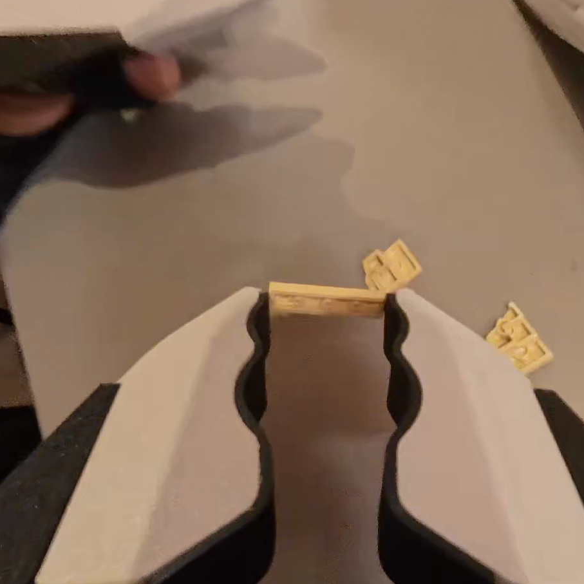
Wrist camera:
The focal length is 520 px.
**Which one's nearer, the flat tan lego plate located at (326, 300) or the spot at pixel (342, 366)?
[A] the flat tan lego plate located at (326, 300)
[B] the spot at pixel (342, 366)**
[A]

**Which one's nearer, the spot at pixel (327, 241) or the spot at pixel (195, 463)?
[A] the spot at pixel (327, 241)
[B] the spot at pixel (195, 463)**
[B]

**Which one's nearer, the spot at pixel (470, 315) or the spot at pixel (172, 536)?
[A] the spot at pixel (172, 536)
[B] the spot at pixel (470, 315)**
[A]

**Which one's nearer, the spot at pixel (239, 413) or the spot at pixel (183, 197)?
[A] the spot at pixel (239, 413)
[B] the spot at pixel (183, 197)**
[A]

